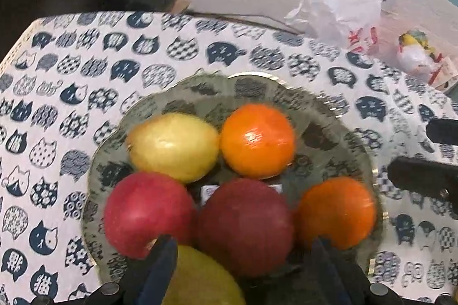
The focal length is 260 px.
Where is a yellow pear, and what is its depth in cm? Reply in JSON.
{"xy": [173, 146], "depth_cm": 19.2}
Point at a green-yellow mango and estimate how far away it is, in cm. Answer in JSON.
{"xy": [202, 303], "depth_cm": 12.2}
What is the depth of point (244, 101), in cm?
25.2
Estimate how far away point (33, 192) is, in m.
0.212
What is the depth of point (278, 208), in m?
0.165
